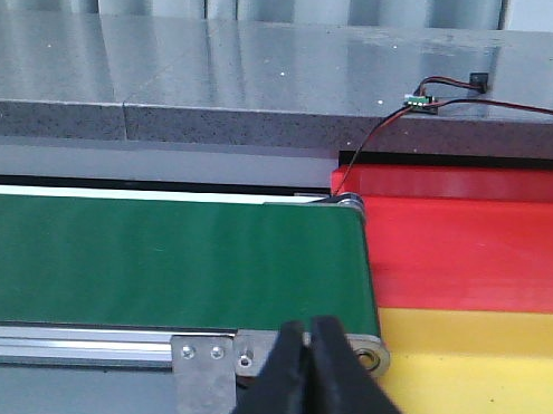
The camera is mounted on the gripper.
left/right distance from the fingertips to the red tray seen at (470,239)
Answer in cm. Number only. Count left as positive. -15.2
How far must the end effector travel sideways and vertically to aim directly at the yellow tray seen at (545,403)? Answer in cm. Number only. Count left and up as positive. -14.3, -15.7
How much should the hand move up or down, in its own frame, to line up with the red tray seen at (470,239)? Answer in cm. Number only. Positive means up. -13.7
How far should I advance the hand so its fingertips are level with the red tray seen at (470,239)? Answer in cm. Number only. 38.5
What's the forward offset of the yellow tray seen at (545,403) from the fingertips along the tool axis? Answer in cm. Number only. 17.9
